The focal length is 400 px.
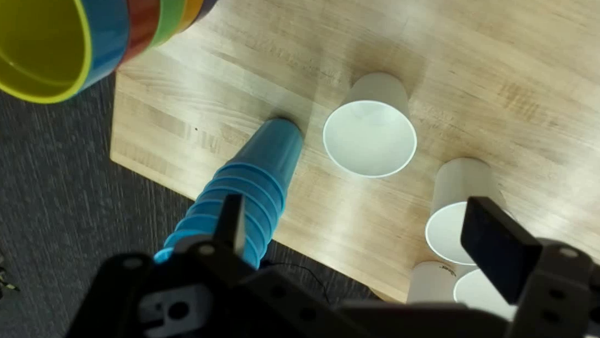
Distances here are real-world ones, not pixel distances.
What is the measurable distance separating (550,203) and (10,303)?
13.384ft

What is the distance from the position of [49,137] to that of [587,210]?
227.1cm

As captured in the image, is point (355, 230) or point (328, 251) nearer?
point (355, 230)

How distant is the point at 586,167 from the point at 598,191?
0.03 meters

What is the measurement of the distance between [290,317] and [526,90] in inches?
14.89

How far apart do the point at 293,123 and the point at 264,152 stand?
80 mm

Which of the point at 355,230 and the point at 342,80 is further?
the point at 355,230

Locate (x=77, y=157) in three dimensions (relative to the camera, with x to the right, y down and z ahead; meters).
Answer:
(-1.165, -0.062, 2.055)

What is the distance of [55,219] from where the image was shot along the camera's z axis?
242.8 centimetres

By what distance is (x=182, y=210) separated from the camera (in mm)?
2054

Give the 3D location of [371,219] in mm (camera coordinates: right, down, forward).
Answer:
(90, 63, 511)

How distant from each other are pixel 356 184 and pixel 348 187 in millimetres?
12

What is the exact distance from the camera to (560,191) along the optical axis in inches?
16.69

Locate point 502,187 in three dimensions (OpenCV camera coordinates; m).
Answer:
(0.215, 0.019, 0.439)

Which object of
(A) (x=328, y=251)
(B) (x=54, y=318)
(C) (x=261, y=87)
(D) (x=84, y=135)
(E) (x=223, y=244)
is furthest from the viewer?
(B) (x=54, y=318)

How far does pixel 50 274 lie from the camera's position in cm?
282.3

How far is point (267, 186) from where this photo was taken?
0.35 meters

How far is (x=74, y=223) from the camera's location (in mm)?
2386

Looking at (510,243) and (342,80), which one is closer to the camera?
(510,243)

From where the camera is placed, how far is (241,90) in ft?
1.50

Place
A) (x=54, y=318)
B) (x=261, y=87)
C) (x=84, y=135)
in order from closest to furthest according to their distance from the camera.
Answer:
(x=261, y=87)
(x=84, y=135)
(x=54, y=318)

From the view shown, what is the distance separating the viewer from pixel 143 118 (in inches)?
20.41

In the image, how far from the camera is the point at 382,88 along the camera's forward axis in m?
0.36
